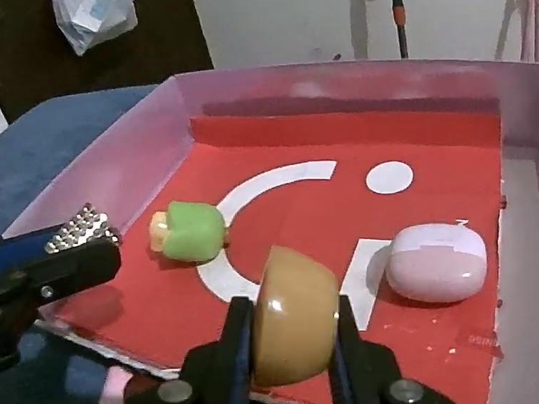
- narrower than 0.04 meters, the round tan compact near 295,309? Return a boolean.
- True
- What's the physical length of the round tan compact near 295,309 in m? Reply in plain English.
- Measured end to end, the round tan compact near 295,309 is approximately 0.032 meters.
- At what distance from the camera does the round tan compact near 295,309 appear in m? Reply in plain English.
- The distance from the camera to the round tan compact near 295,309 comes out to 0.097 meters.
